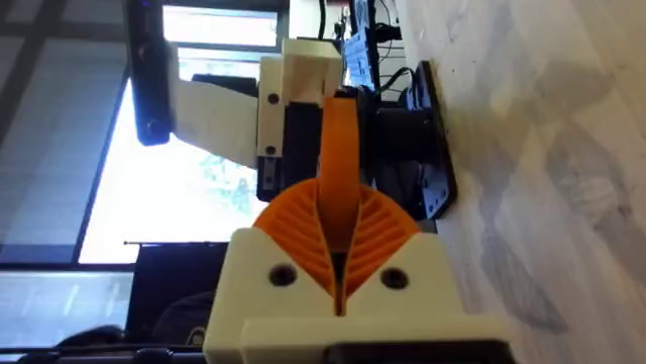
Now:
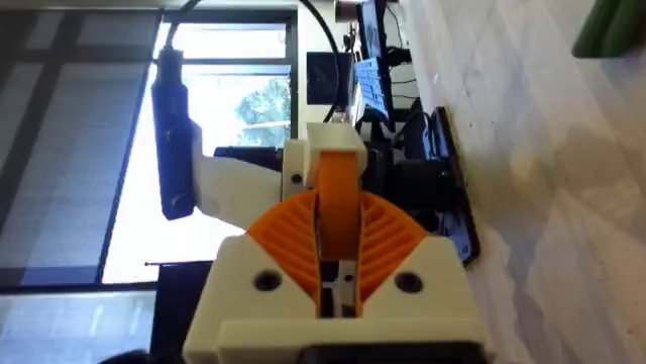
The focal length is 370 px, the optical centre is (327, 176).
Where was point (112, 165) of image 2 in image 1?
[94, 144]
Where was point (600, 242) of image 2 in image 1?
[573, 149]
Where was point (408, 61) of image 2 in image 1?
[396, 37]
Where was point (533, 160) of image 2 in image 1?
[512, 87]
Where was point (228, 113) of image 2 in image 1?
hidden
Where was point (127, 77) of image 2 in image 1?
[111, 56]
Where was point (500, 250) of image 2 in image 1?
[476, 191]
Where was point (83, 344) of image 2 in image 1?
[56, 324]
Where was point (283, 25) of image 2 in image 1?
[274, 14]
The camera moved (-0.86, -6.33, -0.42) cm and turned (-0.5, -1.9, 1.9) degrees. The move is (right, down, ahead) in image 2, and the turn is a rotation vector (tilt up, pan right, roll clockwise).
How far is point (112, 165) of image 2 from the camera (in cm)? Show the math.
Match in image 1: (94, 144)
Lens distortion: small
Without the rotation = (94, 144) rotated by (0.5, 1.9, -1.9) degrees = (110, 149)
Shift in y = 149 − 165 = -16 px
Pixels from centre = 149 − 176 = -27 px
Depth = (focal length × move down − pixels from centre × move ahead) ÷ shift = (370 × (-6.33) − (-27) × (-0.42)) ÷ (-16) = (-2342.1 − 11.34) ÷ (-16) = -2353.44 ÷ (-16) = 147.1 cm
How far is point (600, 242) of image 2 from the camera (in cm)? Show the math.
Match in image 1: (573, 149)
Lens distortion: small
Without the rotation = (573, 149) rotated by (0.5, 1.9, -1.9) degrees = (590, 137)
Shift in y = 137 − 242 = -105 px
Pixels from centre = 137 − 176 = -39 px
Depth = (focal length × move down − pixels from centre × move ahead) ÷ shift = (370 × (-6.33) − (-39) × (-0.42)) ÷ (-105) = (-2342.1 − 16.38) ÷ (-105) = -2358.48 ÷ (-105) = 22.5 cm
